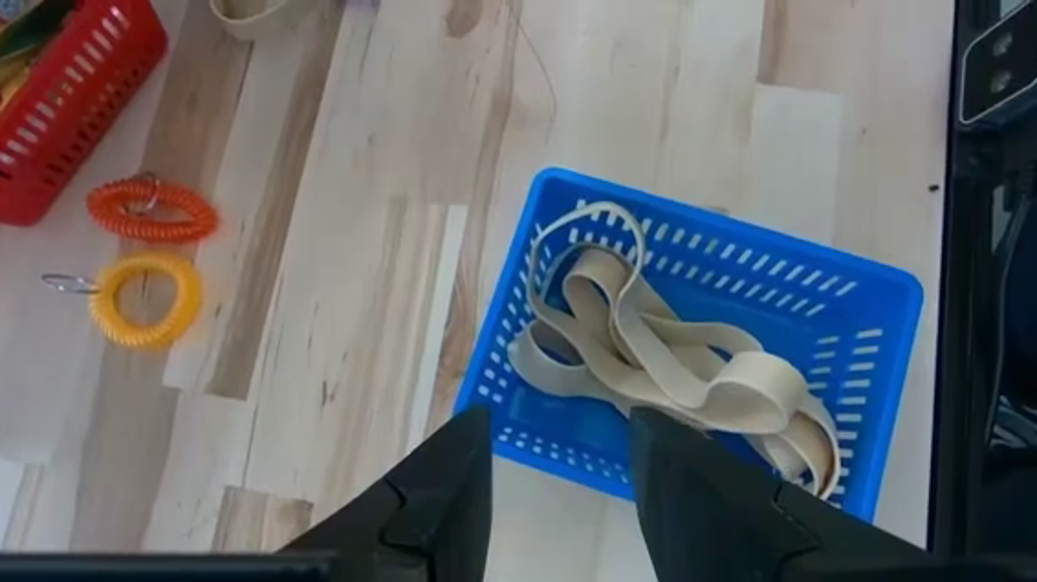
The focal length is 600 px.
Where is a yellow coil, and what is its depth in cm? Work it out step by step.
Position in the image: (129, 335)
Edge pixels: (90, 301), (200, 301)
Size in pixels = 200 - 90 = 110 px
True size ~ 5.4 cm
Depth = focal length * true size / size in pixels = 600 * 5.4 / 110 = 29.5 cm
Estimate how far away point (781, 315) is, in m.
0.272
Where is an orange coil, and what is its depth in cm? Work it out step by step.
Position in the image: (145, 193)
Edge pixels: (88, 209), (213, 209)
Size in pixels = 213 - 88 = 125 px
True size ~ 6.1 cm
Depth = focal length * true size / size in pixels = 600 * 6.1 / 125 = 29.3 cm
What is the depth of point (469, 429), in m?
0.092
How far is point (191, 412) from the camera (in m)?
0.285
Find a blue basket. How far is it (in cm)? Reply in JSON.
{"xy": [830, 308], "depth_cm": 25.5}
